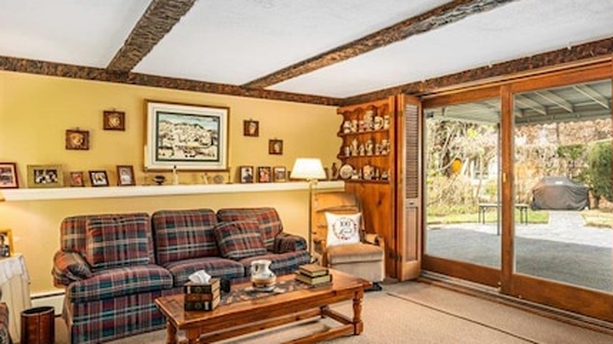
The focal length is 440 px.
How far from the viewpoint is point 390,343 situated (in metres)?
3.33

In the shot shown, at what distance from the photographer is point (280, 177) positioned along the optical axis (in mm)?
5757

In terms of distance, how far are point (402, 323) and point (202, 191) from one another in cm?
269

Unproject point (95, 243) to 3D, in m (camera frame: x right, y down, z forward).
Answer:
(-1.79, 0.61, 4.04)

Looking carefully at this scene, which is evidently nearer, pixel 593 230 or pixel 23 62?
pixel 593 230

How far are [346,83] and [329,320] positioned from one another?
2.72 meters

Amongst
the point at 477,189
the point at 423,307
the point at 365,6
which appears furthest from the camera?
the point at 477,189

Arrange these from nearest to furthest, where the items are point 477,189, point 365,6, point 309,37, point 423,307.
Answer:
point 365,6, point 309,37, point 423,307, point 477,189

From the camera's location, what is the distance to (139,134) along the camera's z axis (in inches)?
195

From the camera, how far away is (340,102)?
246 inches

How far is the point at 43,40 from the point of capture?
3788 mm

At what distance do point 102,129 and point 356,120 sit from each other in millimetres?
3064

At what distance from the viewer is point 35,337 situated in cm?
352

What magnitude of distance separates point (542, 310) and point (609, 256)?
78 cm

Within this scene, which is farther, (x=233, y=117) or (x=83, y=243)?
(x=233, y=117)

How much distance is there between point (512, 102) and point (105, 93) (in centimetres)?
416

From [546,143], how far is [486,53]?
44.6 inches

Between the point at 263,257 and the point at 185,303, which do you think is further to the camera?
the point at 263,257

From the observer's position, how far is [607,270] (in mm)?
3813

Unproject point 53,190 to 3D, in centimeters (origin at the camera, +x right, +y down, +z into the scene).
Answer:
(-235, 17, 447)

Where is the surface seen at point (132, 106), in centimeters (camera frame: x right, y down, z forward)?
(-182, -70, 492)

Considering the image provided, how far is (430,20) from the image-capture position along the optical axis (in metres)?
2.82

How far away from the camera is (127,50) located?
374 cm
